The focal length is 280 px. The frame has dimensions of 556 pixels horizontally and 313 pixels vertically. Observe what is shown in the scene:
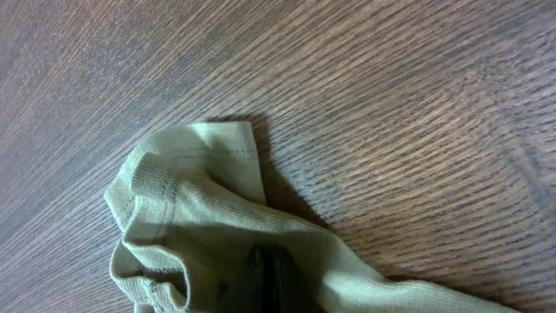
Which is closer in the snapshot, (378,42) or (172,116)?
(378,42)

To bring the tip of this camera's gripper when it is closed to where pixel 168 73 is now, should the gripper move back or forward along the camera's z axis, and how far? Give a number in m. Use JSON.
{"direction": "forward", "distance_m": 0.025}

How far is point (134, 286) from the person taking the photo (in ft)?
0.414

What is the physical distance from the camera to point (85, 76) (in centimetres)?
14.7

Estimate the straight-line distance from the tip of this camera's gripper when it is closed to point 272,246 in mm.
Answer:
4

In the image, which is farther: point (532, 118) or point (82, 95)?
point (82, 95)

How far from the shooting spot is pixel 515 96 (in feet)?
0.224

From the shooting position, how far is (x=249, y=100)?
103 mm

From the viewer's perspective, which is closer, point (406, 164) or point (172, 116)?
point (406, 164)

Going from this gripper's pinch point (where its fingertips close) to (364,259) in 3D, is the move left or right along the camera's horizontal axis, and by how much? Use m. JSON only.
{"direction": "right", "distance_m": 0.028}

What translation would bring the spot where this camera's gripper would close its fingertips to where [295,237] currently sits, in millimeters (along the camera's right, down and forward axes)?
(7, -8, -2)

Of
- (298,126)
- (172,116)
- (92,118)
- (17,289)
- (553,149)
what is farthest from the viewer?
(17,289)

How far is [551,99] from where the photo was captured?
6.6 cm

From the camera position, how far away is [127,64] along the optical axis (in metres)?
0.131

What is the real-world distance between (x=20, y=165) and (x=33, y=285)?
80 mm

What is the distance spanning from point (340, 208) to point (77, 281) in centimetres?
16.3

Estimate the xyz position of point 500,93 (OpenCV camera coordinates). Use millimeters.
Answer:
(56, -16, 70)

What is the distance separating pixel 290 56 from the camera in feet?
0.309

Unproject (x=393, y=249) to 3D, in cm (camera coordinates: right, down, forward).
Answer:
(3.5, 2.8, 8.3)

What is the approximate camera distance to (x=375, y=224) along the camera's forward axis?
8.5 centimetres

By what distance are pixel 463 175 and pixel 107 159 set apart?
0.151 metres

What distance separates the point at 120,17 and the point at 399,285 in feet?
0.519

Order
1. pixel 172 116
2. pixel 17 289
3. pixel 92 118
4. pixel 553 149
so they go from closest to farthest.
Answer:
pixel 553 149, pixel 172 116, pixel 92 118, pixel 17 289

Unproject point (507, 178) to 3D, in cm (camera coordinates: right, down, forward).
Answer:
(5.8, 0.6, 7.0)

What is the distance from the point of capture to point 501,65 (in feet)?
0.227

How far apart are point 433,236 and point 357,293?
0.029 meters
